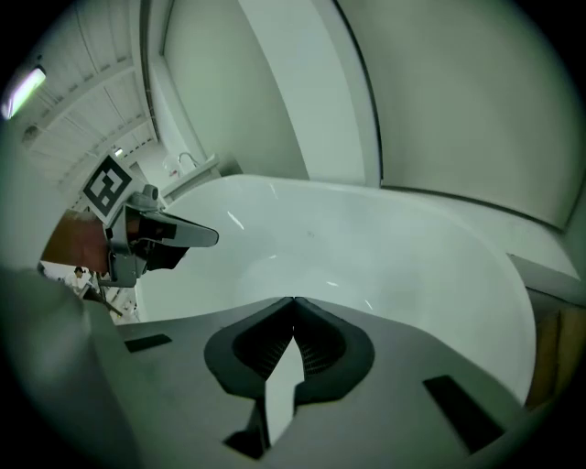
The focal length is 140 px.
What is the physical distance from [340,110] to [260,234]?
657 mm

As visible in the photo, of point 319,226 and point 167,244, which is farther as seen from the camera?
point 319,226

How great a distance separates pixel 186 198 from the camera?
2.314 ft

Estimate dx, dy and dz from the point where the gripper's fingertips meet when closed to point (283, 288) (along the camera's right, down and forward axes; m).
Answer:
(-0.041, 0.249, 0.583)

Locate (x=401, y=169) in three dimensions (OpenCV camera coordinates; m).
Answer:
(0.378, -0.213, 0.384)

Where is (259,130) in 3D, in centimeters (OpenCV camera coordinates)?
(-19.1, -57.7, 68.6)

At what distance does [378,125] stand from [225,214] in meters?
0.843

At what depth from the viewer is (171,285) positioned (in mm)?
546

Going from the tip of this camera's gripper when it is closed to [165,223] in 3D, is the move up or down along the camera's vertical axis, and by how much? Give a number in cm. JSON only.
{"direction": "up", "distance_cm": 6.1}

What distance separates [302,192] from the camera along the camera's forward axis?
48.0 cm

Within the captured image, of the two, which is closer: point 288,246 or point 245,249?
point 288,246

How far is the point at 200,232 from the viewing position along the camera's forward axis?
182 millimetres

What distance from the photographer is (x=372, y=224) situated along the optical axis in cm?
35.3

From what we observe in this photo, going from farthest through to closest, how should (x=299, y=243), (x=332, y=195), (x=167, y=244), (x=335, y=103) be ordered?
(x=299, y=243)
(x=332, y=195)
(x=335, y=103)
(x=167, y=244)

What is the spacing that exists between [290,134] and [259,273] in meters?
0.775

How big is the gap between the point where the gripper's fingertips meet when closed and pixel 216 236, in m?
0.157

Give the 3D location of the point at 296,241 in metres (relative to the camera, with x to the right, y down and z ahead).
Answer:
(0.016, 0.050, 0.628)

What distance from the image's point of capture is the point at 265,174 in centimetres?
91.6

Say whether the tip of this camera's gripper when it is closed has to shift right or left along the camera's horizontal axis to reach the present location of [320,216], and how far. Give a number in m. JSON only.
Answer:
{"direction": "right", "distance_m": 0.103}

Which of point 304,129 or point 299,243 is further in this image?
point 299,243

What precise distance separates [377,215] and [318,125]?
297 mm

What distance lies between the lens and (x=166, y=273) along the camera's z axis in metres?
0.547

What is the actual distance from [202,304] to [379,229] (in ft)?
2.818

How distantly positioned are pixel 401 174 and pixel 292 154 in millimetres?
507

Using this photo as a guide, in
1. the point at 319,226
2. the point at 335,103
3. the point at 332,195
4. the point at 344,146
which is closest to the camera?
the point at 335,103

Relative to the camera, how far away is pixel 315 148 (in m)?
0.388

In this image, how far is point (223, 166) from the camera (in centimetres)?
127.5
